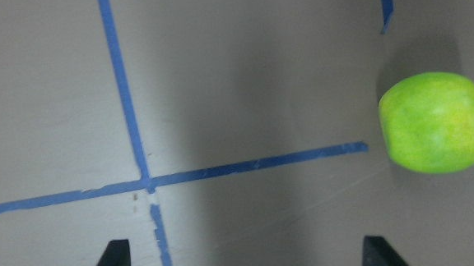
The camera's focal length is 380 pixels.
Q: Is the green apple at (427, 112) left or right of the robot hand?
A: Right.
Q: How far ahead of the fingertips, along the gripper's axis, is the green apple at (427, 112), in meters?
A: Approx. 0.139 meters.
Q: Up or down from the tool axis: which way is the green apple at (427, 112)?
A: Up.
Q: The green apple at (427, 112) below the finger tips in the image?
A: No.
